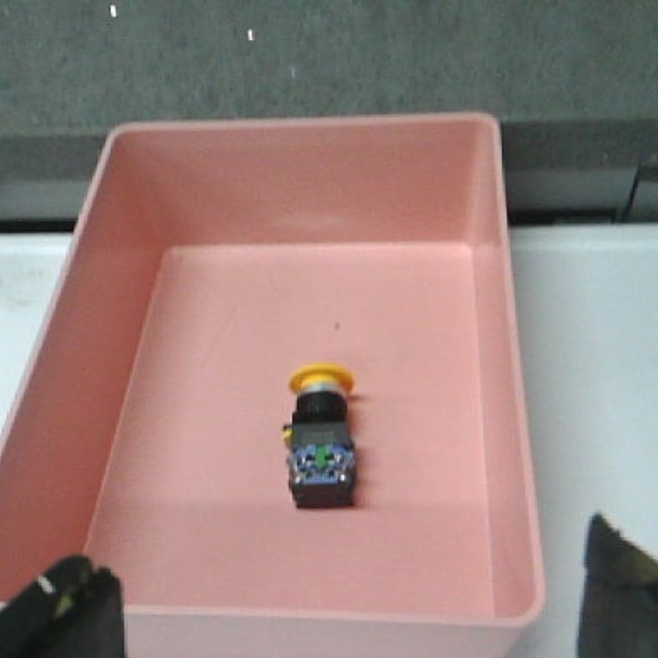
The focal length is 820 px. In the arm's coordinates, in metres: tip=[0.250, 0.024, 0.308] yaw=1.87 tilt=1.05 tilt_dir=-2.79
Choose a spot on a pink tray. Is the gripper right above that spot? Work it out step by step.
Pink tray: at (250, 638)
Where the gripper would land: below the picture
Gap right in the picture ≈ -0.061 m
Gap up in the picture ≈ 0.091 m
Picture right, in the arm's axes = (cos(yaw), sin(yaw)) = (cos(1.87), sin(1.87)) = (-0.295, 0.956)
Picture up, in the arm's axes = (-sin(yaw), cos(yaw)) = (-0.956, -0.295)
Move = gap right · picture right + gap up · picture up = -0.061 · (-0.295, 0.956) + 0.091 · (-0.956, -0.295) = (-0.069, -0.085) m
Target = tip + move = (0.250, 0.024) + (-0.069, -0.085) = (0.181, -0.061) m
Distance to move = √((-0.069)² + (-0.085)²) = 0.109 m
Lined up (within 0.02 m)? 0.109 ≥ 0.02, so no
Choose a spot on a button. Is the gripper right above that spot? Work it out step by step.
Button: at (319, 438)
Where the gripper would land: below the picture
Gap right in the picture ≈ -0.035 m
Gap up in the picture ≈ 0.211 m
Picture right, in the arm's axes = (cos(yaw), sin(yaw)) = (cos(1.87), sin(1.87)) = (-0.295, 0.956)
Picture up, in the arm's axes = (-sin(yaw), cos(yaw)) = (-0.956, -0.295)
Move = gap right · picture right + gap up · picture up = -0.035 · (-0.295, 0.956) + 0.211 · (-0.956, -0.295) = (-0.191, -0.096) m
Target = tip + move = (0.250, 0.024) + (-0.191, -0.096) = (0.059, -0.072) m
Distance to move = √((-0.191)² + (-0.096)²) = 0.214 m
Lined up (within 0.02 m)? 0.214 ≥ 0.02, so no
